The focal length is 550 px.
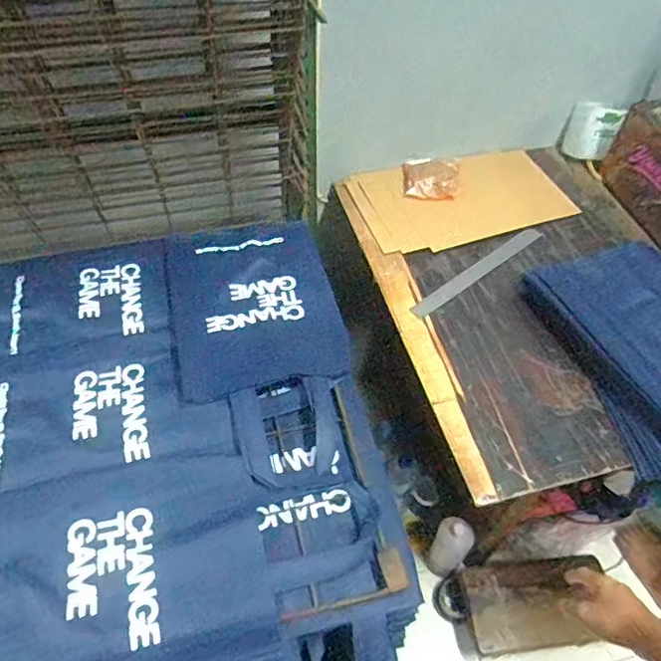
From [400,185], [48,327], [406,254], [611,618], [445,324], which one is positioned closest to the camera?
[611,618]

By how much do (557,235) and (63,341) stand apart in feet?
2.866

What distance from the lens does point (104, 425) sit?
72.1 centimetres

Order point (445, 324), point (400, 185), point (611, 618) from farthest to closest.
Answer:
point (400, 185), point (445, 324), point (611, 618)

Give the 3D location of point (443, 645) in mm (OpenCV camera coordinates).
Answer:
(269, 749, 1317)

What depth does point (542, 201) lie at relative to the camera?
109.9 centimetres

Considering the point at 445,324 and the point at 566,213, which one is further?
the point at 566,213

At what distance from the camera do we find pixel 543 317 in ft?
2.931

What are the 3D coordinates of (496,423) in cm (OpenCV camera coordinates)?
(23.5, 13.2, 78.5)

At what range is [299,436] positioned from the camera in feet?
2.393

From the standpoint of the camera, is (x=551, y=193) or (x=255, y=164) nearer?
(x=255, y=164)

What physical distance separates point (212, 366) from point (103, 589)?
299 mm

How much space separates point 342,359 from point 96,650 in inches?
17.73

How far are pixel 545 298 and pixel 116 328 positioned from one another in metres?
0.677

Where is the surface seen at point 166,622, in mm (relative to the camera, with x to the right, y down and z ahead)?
(-173, 309, 586)

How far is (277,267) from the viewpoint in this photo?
909 mm

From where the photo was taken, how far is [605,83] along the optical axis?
3.775 feet

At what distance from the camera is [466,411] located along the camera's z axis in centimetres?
80.1

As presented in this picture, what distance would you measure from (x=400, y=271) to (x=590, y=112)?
55.2 centimetres

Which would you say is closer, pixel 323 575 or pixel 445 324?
pixel 323 575

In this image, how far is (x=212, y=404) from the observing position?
739mm

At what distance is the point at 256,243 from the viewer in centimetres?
94.1

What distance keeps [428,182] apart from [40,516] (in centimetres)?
85.2
